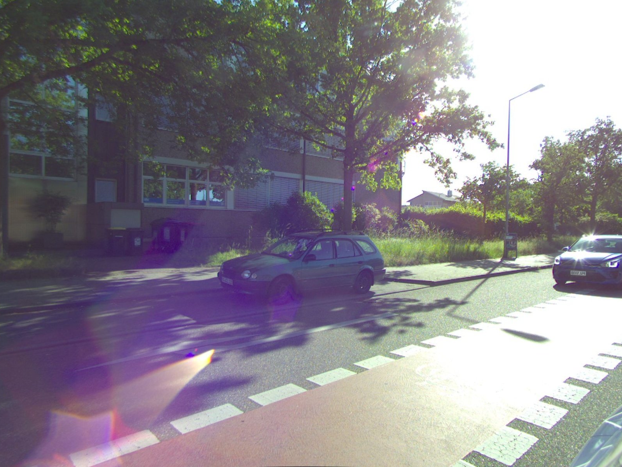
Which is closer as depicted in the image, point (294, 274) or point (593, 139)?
point (294, 274)

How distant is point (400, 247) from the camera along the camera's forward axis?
16339 mm

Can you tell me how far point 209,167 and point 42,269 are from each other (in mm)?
4474

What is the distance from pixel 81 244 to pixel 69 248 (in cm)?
193

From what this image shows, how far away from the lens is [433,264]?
49.8ft

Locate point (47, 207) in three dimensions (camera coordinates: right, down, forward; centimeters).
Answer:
(-970, -93, 1411)

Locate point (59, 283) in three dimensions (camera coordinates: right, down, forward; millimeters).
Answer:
(-5466, 1033, 8352)

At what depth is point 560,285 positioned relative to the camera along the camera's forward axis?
10861 millimetres

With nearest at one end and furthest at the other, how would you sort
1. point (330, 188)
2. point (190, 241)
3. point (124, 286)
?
1. point (124, 286)
2. point (190, 241)
3. point (330, 188)

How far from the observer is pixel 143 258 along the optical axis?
13444 millimetres

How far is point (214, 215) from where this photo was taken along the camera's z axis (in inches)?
835

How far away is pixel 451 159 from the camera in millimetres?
18553

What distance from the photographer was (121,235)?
14.3 metres

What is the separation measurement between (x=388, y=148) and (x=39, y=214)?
1427 cm

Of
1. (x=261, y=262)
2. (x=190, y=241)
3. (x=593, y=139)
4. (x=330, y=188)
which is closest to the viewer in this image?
(x=261, y=262)

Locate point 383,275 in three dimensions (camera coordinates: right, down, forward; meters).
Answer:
(2.17, 1.20, 11.61)

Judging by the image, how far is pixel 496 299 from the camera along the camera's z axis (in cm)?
858

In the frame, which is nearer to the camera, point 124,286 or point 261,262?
point 261,262

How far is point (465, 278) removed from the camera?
1210 cm

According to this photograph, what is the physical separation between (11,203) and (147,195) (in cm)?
544

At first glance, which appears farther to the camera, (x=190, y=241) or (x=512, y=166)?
(x=512, y=166)

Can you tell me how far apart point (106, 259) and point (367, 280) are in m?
8.90

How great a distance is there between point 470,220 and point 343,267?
2167cm
